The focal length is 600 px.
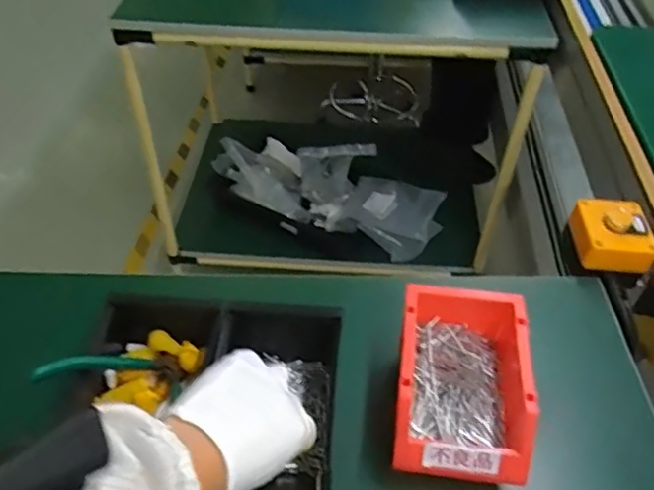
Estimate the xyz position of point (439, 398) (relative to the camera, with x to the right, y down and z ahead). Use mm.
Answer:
(97, 133, 515)

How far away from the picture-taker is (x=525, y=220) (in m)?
1.43

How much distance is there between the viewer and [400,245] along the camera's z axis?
1553 millimetres

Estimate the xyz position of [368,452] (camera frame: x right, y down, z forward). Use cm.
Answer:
(3.7, 18.4, 52.6)

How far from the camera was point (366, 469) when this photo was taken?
0.52 m

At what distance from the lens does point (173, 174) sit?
2.10 meters

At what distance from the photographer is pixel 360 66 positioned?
87.11 inches

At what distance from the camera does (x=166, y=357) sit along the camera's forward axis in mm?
555

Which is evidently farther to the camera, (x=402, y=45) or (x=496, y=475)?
(x=402, y=45)

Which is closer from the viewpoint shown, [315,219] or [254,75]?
[315,219]

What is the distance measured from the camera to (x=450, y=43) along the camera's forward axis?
1.11m

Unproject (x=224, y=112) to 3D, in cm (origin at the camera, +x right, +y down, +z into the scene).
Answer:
(-44.0, -57.2, 256.1)

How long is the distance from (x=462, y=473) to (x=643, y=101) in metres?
0.86

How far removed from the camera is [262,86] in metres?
2.48

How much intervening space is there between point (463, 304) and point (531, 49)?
2.378 feet

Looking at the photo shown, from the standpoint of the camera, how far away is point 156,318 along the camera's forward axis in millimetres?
542

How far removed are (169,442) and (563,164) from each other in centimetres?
147.5

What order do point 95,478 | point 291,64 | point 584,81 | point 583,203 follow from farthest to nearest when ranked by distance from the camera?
1. point 291,64
2. point 584,81
3. point 583,203
4. point 95,478

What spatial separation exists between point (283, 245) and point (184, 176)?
0.64m

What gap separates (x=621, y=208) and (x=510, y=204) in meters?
0.81

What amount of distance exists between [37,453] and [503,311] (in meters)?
0.41

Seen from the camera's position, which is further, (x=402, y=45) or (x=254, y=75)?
(x=254, y=75)

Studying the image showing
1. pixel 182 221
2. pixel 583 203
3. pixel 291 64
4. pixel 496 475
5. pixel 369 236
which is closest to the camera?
pixel 496 475
